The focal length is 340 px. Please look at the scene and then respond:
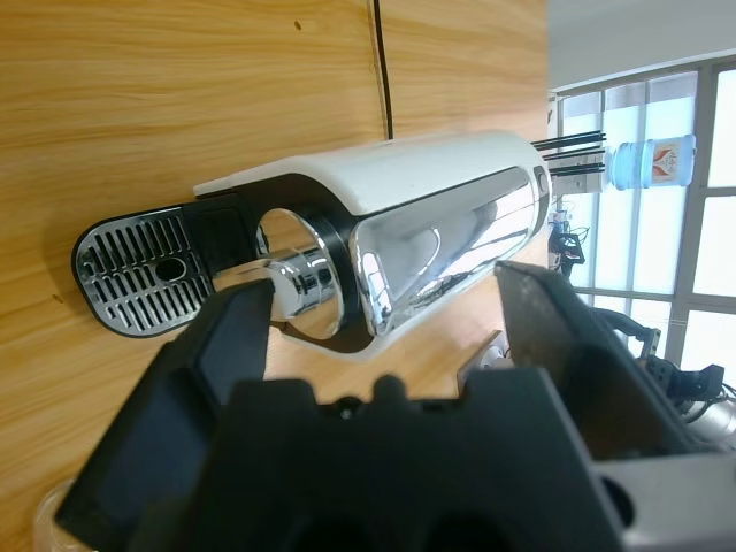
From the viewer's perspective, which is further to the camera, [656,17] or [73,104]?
[656,17]

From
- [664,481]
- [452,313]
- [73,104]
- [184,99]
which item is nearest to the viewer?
[664,481]

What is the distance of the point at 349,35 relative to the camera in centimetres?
36.6

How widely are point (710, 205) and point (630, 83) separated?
2.471ft

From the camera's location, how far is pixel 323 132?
14.21 inches

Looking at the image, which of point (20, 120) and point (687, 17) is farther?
point (687, 17)

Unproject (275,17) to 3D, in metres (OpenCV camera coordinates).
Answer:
(-0.091, -0.255, 0.307)

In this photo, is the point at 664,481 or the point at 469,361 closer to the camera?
the point at 664,481

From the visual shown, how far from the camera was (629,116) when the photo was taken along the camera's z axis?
5.842 feet

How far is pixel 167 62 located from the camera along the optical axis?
252 mm

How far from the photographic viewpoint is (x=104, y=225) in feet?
0.716

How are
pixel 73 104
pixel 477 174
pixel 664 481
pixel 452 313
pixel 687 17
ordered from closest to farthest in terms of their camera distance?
1. pixel 664 481
2. pixel 477 174
3. pixel 73 104
4. pixel 452 313
5. pixel 687 17

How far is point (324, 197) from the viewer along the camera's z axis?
0.146 meters

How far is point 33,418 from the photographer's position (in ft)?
0.730

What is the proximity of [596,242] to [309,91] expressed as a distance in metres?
2.326

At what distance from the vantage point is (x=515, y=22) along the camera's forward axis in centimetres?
63.7

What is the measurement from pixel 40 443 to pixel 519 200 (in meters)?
0.358

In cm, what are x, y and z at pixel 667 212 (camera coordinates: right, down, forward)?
(160.8, -47.4, 185.9)

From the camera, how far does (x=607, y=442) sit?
0.243 ft

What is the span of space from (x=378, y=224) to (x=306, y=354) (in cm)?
27.7

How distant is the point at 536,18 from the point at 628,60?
4.483 feet

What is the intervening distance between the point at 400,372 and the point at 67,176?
43.1 cm

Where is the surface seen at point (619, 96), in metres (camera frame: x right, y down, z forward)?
(1.283, -1.065, 1.772)
